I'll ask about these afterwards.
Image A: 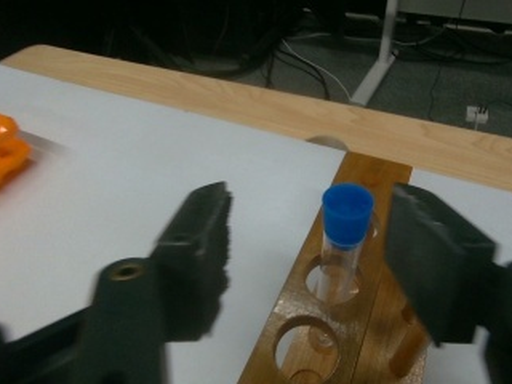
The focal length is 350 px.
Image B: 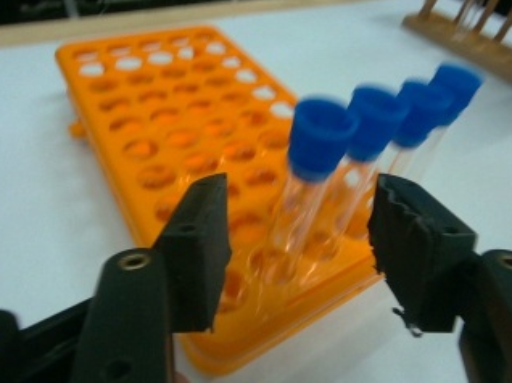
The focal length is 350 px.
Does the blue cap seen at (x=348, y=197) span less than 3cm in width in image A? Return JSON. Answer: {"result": true}
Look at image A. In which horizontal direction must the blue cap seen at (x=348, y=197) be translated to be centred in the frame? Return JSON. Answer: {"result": "left"}
